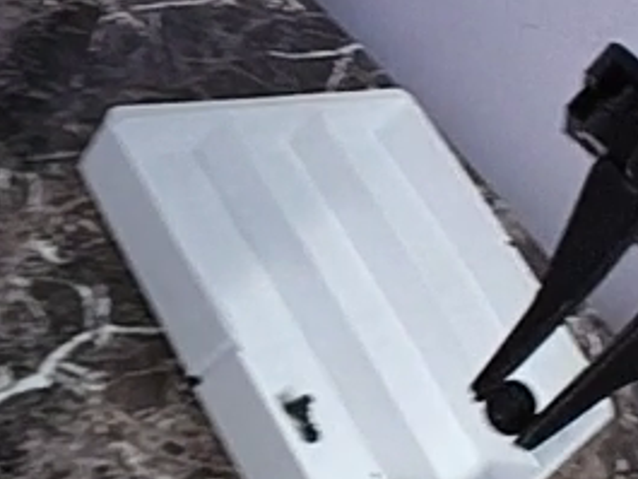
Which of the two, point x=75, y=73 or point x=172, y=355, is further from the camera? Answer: Point x=75, y=73
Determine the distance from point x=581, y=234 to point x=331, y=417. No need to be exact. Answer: About 228 mm
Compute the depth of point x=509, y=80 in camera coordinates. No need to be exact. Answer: About 724 mm
